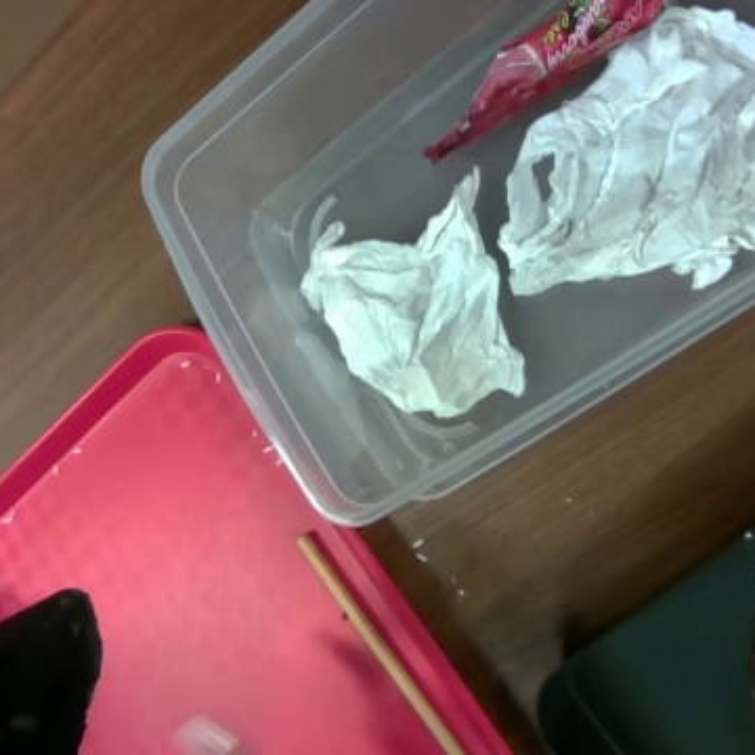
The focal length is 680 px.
The straight-line distance between the gripper tips and the red wrapper is 29.1 cm.
